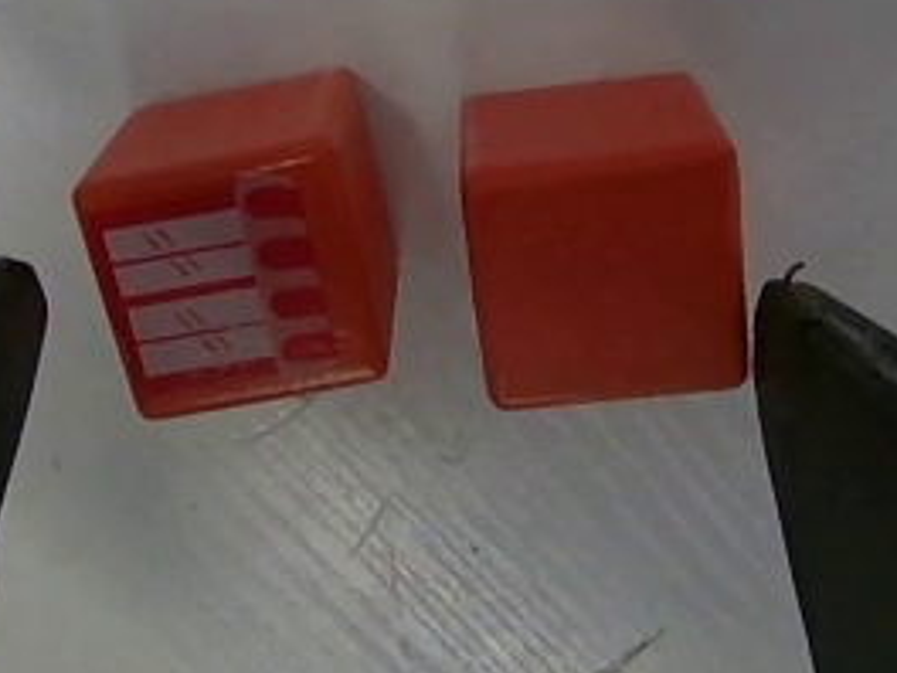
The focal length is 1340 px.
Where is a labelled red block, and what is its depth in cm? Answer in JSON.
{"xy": [603, 192], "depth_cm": 14.2}
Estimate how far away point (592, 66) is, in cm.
16.9
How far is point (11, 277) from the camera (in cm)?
14.9
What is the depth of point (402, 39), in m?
0.168
